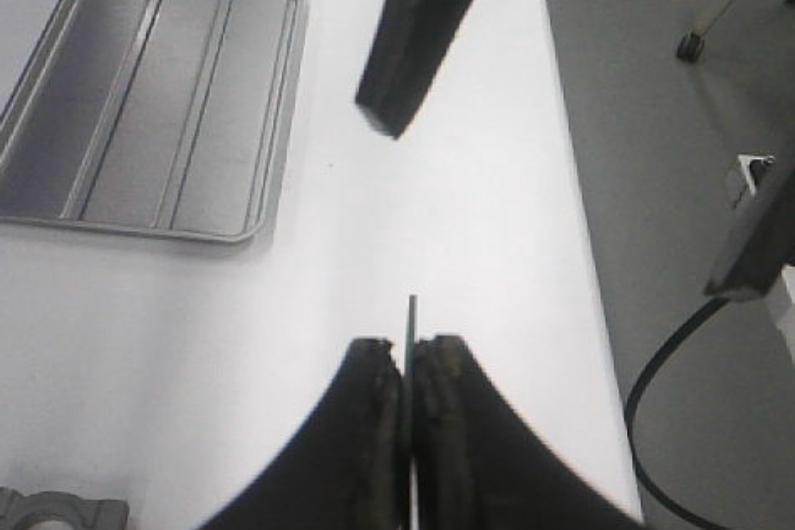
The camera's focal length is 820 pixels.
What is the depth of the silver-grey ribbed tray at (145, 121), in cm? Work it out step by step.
True span ≈ 14.9 cm
Edges: (23, 78), (286, 119)
Span in the image = √((286 - 23)² + (119 - 78)²) = 266 px
Depth = focal length × true span / span in the image = 820 × 14.9 / 266 = 45.9 cm
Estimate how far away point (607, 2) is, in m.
2.28
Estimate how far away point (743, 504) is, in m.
1.32
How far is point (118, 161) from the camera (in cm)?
44.8
